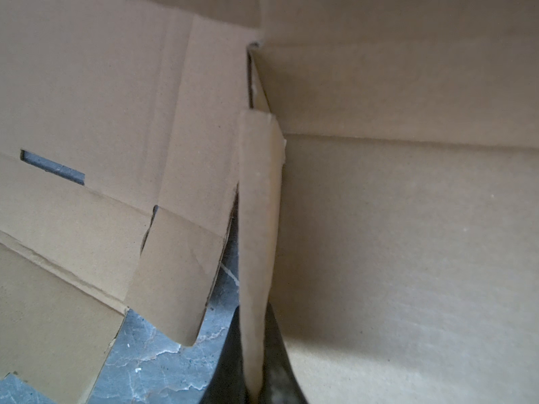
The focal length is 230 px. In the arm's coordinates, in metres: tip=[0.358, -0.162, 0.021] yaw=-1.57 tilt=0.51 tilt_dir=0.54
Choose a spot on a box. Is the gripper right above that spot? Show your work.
Box: pixel (105, 87)
Going straight down, the gripper lands at: (259, 306)
Gap right in the image ≈ -0.084 m
Gap up in the image ≈ 0.102 m
Image right, in the arm's axes = (cos(yaw), sin(yaw)) = (cos(-1.57), sin(-1.57)) = (0.001, -1.000)
Image up, in the arm's axes = (-sin(yaw), cos(yaw)) = (1.000, 0.001)
Move = gap right · image right + gap up · image up = -0.084 · (0.001, -1.000) + 0.102 · (1.000, 0.001) = (0.102, 0.084) m
Target = tip + move = (0.358, -0.162) + (0.102, 0.084) = (0.460, -0.078) m
Distance to move = √(0.102² + 0.084²) = 0.132 m
Lined up (within 0.02 m)? 0.132 ≥ 0.02, so no
